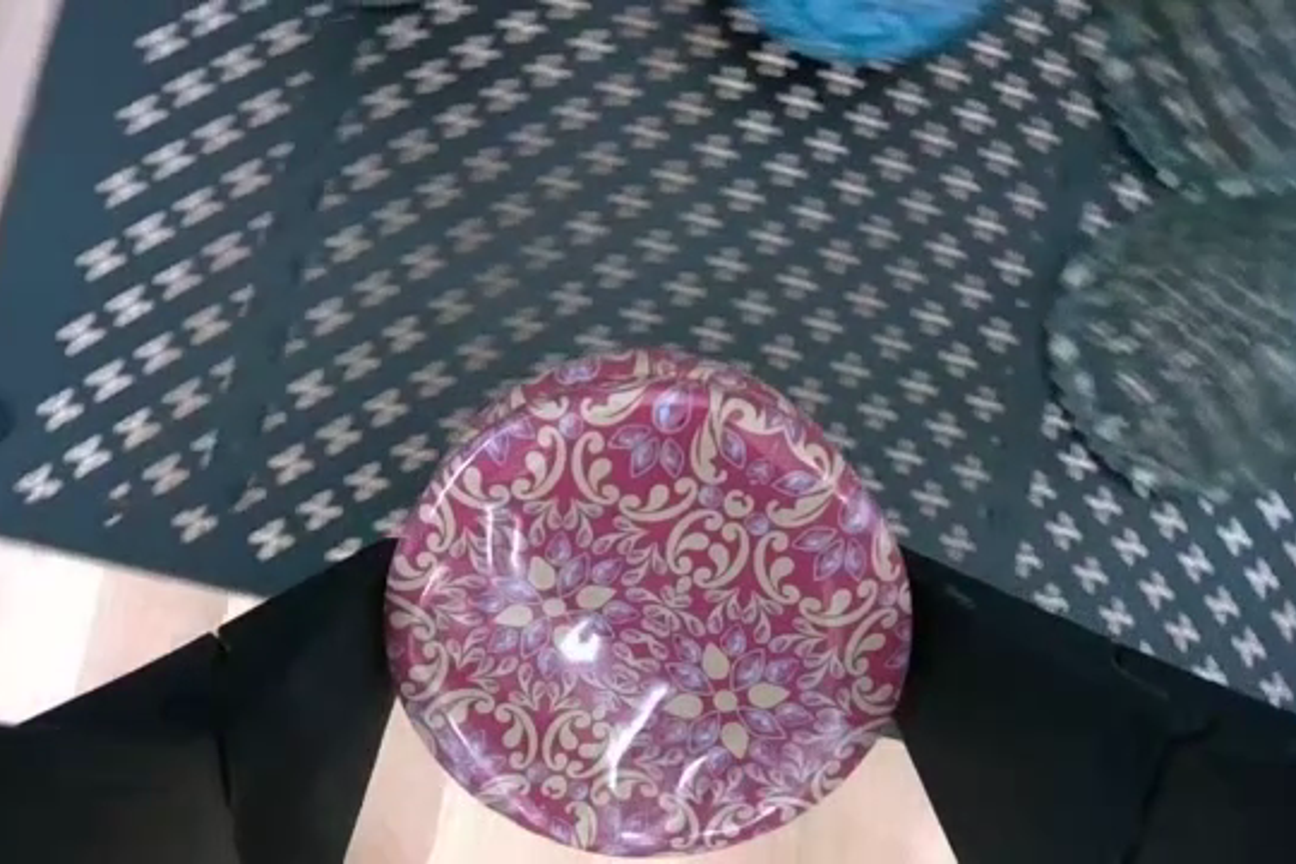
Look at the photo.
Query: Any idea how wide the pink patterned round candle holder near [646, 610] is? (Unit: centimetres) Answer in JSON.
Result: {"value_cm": 6.0}
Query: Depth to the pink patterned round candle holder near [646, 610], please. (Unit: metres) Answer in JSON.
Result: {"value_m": 0.090}
